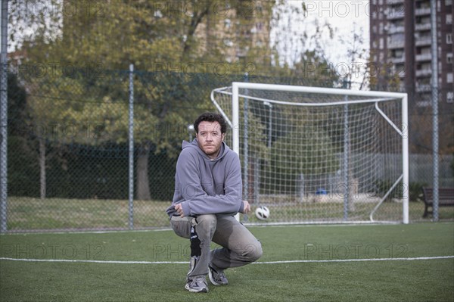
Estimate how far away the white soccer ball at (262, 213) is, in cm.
871.1
